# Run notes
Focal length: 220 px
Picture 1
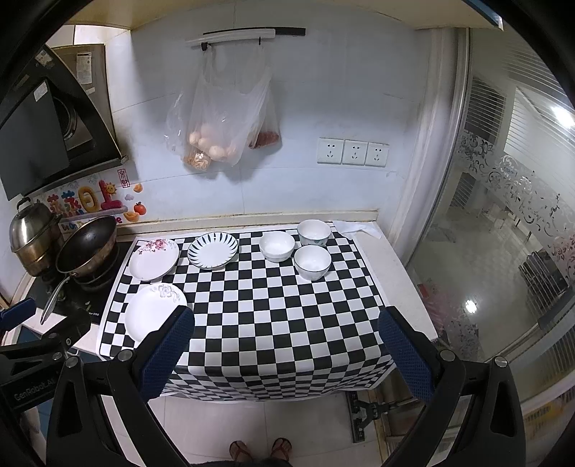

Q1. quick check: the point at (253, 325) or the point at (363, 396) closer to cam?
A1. point at (253, 325)

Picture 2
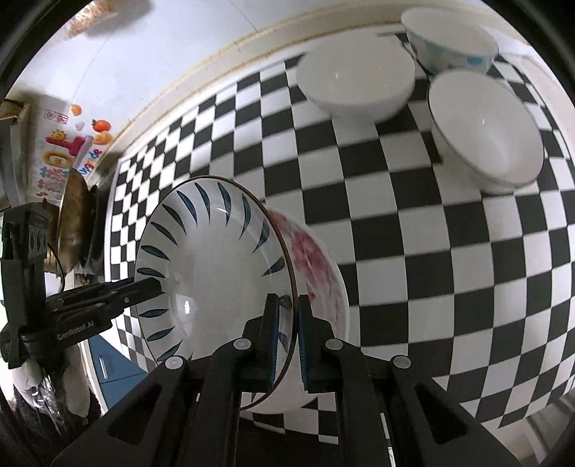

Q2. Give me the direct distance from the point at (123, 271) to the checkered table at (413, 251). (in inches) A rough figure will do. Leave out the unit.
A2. 20

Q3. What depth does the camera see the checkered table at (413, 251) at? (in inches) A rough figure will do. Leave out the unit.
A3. 7

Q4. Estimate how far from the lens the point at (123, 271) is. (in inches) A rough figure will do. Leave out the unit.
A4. 15

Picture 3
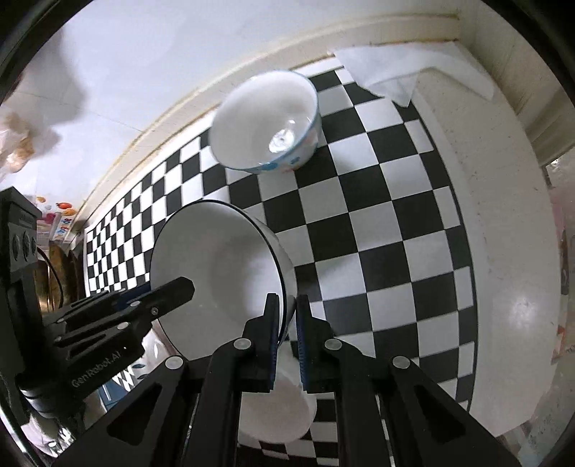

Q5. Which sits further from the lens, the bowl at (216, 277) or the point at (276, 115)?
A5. point at (276, 115)

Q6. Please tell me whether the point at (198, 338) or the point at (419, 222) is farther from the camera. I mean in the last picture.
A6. point at (419, 222)

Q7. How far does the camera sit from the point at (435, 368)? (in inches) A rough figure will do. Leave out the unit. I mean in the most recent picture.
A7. 6

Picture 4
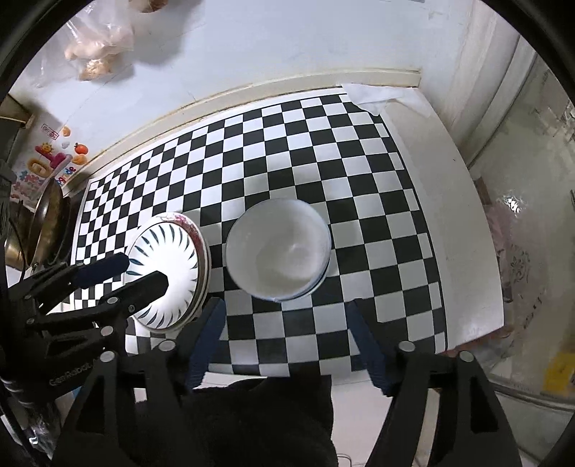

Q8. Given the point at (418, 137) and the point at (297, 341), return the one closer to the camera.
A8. point at (297, 341)

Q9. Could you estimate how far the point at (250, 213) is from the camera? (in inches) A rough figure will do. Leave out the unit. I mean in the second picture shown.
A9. 6

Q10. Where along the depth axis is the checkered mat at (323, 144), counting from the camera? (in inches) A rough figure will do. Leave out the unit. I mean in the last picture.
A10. 15

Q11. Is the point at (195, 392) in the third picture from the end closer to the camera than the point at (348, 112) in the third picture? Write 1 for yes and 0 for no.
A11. 1

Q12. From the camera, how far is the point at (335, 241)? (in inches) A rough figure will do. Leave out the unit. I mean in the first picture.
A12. 32

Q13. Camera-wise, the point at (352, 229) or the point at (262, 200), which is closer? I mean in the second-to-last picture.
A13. point at (352, 229)

